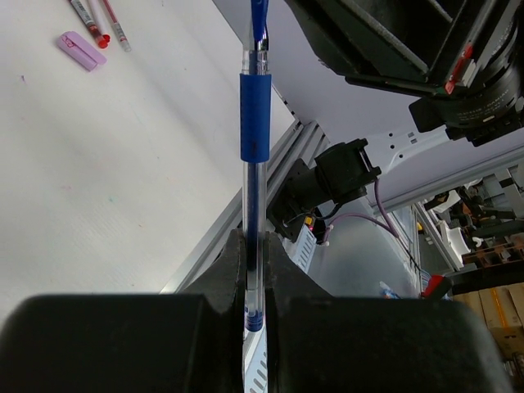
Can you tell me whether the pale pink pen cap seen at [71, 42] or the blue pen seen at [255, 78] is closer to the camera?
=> the blue pen
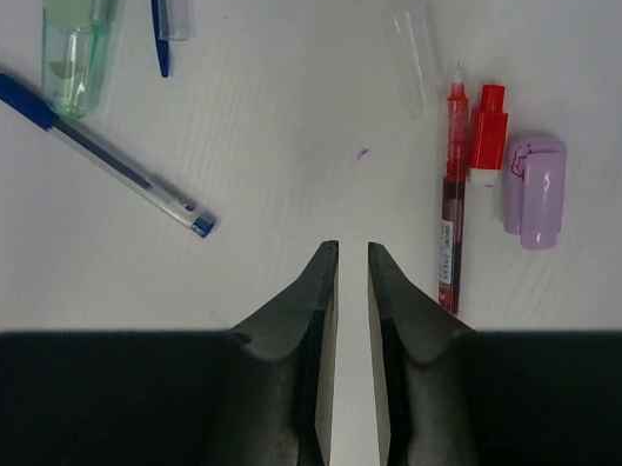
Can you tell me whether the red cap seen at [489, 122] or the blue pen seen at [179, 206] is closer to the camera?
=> the red cap
